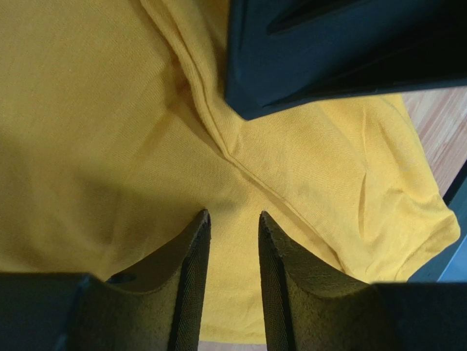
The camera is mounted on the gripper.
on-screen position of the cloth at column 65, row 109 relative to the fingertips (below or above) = above
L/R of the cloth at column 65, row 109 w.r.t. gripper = left
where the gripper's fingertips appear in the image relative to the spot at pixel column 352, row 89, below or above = below
